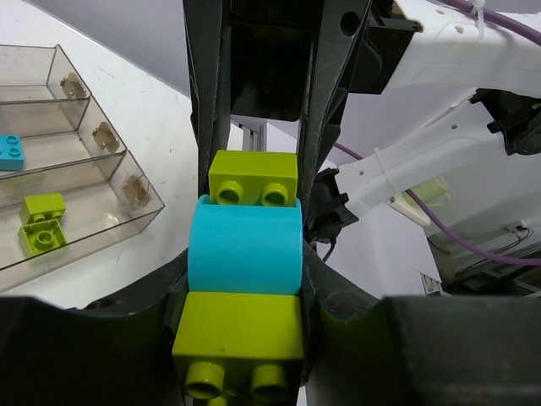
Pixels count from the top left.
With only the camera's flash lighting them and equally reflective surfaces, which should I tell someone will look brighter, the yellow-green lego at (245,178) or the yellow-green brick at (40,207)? the yellow-green lego
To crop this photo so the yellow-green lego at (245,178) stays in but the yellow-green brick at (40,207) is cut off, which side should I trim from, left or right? left
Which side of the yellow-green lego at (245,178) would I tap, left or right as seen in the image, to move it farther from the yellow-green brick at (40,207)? left
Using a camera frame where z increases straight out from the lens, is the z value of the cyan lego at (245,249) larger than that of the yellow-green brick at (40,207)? no
